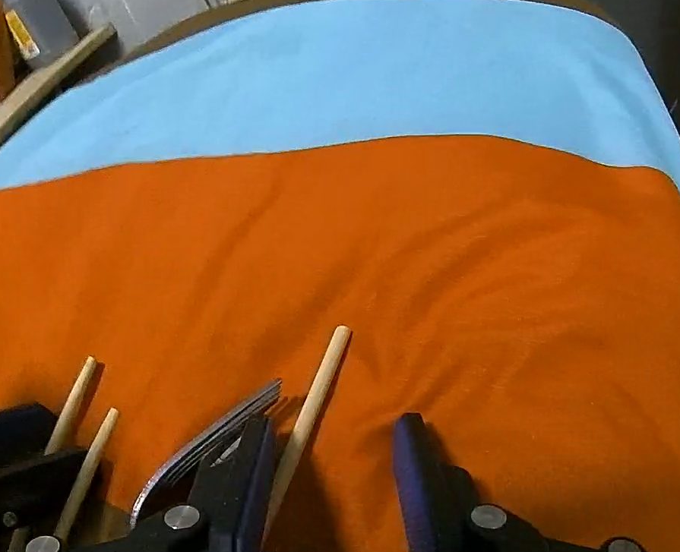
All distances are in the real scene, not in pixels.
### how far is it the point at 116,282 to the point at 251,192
65 millimeters.

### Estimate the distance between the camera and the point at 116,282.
173 millimeters.

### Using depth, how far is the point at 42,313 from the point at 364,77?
185 millimeters.

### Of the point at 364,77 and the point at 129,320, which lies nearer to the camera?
The point at 129,320.

